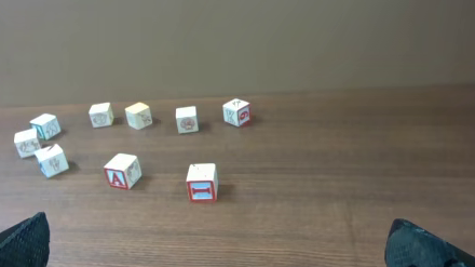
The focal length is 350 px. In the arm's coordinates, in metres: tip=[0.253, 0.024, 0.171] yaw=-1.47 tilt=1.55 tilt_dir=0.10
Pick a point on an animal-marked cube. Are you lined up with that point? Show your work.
Animal-marked cube: at (121, 169)
Where the gripper would land if lowered straight down: below the image
Gap right in the image ~ -0.129 m
Gap up in the image ~ 0.264 m
Image right, in the arm's axes = (cos(yaw), sin(yaw)) = (cos(-1.47), sin(-1.47)) = (0.101, -0.995)
Image up, in the arm's axes = (-sin(yaw), cos(yaw)) = (0.995, 0.101)
Move = gap right * image right + gap up * image up = -0.129 * (0.101, -0.995) + 0.264 * (0.995, 0.101) = (0.250, 0.155) m
Target = tip + move = (0.253, 0.024) + (0.250, 0.155) = (0.503, 0.179) m
Distance to move = sqrt(0.250**2 + 0.155**2) = 0.294 m
Lined up (within 0.02 m)? 0.294 >= 0.02, so no
